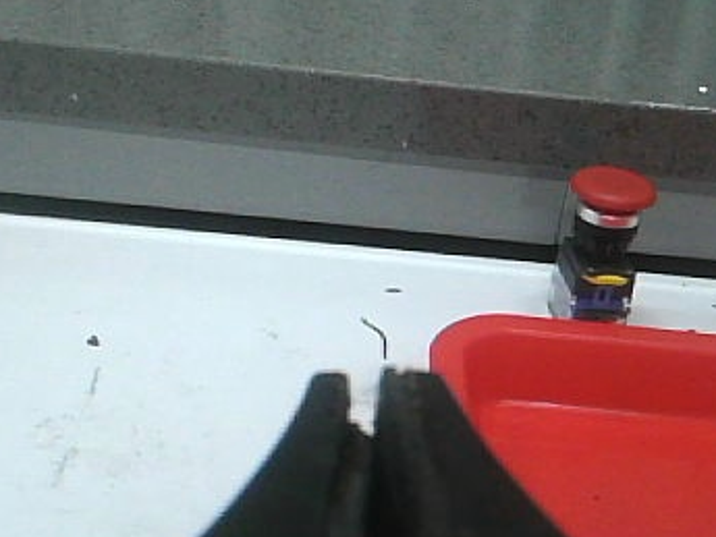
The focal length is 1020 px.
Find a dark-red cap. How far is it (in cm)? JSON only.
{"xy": [609, 187], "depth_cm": 46.3}
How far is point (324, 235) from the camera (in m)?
0.560
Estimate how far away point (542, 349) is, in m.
0.426
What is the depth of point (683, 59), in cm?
59.8
